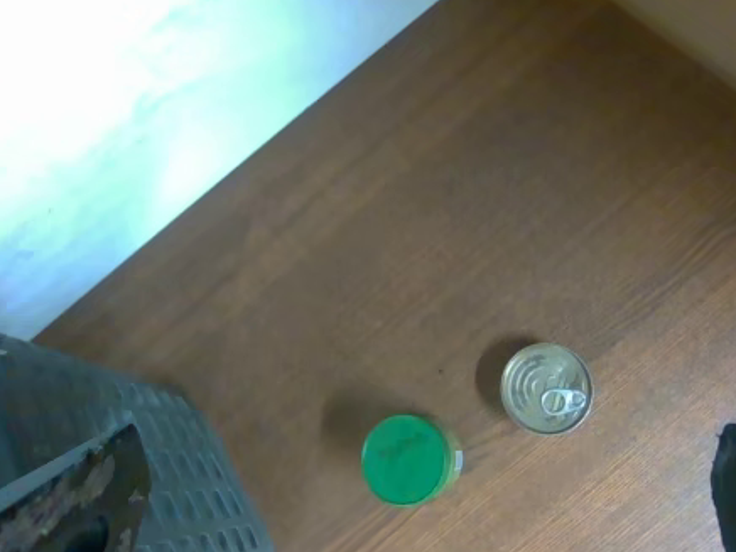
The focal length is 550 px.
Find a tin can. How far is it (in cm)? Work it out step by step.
Location: (546, 387)
Endpoints: (500, 389), (591, 389)
Size in pixels = 591 - 500 = 91 px
Real size ~ 7.5 cm
Distance from the camera = focal length * real size / size in pixels = 550 * 7.5 / 91 = 45.3 cm
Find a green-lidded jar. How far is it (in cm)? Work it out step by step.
Location: (411, 460)
Endpoints: (411, 416), (411, 505)
Size in pixels = 505 - 416 = 89 px
Real size ~ 6.4 cm
Distance from the camera = focal length * real size / size in pixels = 550 * 6.4 / 89 = 39.6 cm
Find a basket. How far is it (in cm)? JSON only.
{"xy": [5, 400], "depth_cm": 29.6}
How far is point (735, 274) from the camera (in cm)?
48.2
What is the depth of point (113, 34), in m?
0.45
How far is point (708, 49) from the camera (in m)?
0.53
